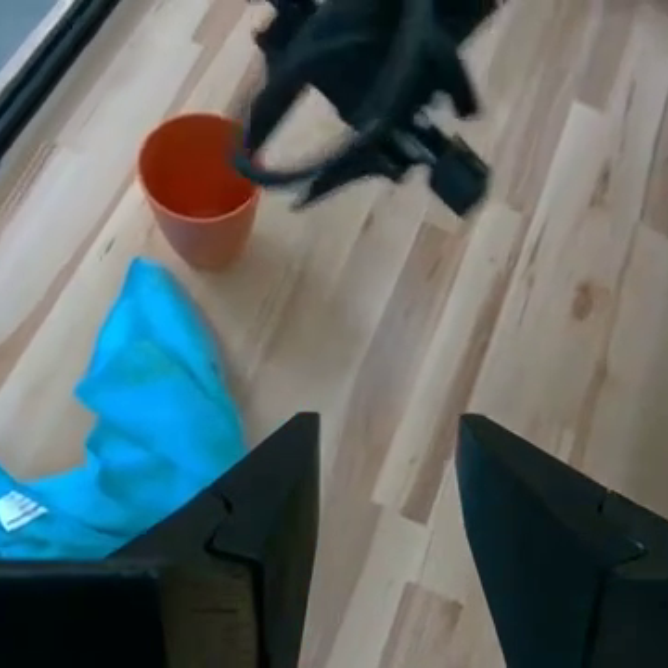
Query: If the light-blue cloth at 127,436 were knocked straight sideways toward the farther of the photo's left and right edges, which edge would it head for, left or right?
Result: right
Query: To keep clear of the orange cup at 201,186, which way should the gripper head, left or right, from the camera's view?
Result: right
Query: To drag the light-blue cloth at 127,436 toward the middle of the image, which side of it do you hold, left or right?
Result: right
